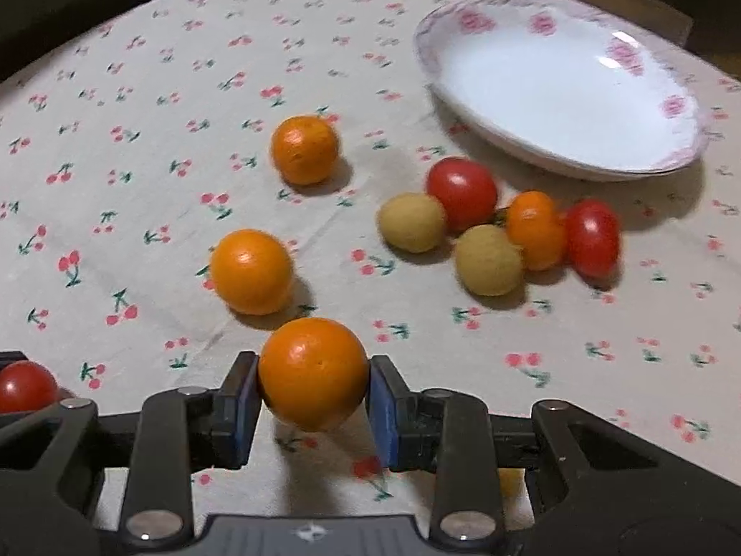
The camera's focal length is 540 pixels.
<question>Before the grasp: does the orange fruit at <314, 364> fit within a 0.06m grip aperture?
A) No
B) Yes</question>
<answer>B</answer>
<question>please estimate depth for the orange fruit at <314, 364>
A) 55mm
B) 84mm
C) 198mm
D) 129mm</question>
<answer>D</answer>
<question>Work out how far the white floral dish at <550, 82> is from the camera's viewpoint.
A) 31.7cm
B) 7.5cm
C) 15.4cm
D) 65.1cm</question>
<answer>A</answer>
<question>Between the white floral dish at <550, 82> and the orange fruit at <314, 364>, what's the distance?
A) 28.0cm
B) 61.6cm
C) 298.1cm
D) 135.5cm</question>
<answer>A</answer>
